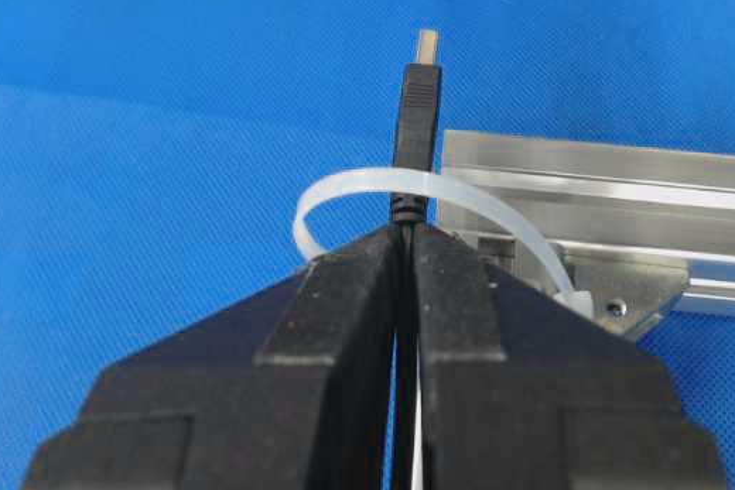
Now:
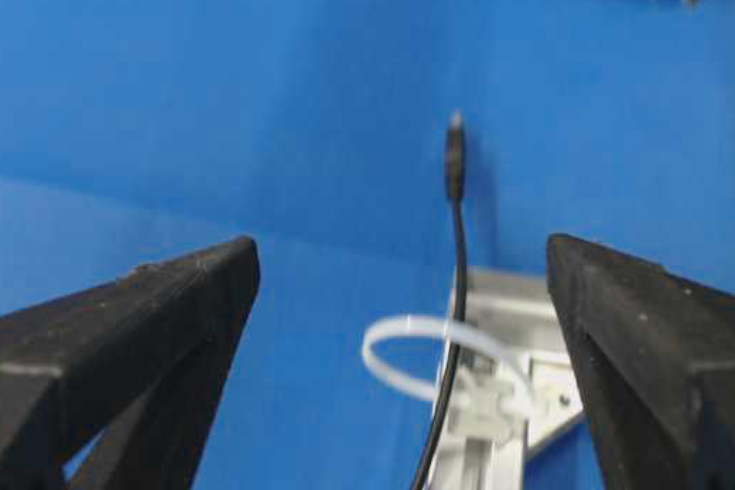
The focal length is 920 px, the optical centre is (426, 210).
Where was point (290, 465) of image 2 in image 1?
hidden
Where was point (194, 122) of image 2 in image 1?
out of view
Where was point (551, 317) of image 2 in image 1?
[587, 191]
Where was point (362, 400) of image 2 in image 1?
hidden
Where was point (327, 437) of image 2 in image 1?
hidden
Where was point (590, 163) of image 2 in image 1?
[622, 2]
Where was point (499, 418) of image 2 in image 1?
hidden
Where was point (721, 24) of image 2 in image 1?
out of view
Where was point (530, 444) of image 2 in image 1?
hidden
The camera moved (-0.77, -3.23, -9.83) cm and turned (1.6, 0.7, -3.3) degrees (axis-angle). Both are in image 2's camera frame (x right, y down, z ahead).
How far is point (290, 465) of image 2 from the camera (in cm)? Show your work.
Match in image 1: hidden, so can't triangulate
Depth ≈ 30.7 cm
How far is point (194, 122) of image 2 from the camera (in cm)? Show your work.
Match in image 1: out of view, so can't triangulate
Depth ≈ 37.8 cm
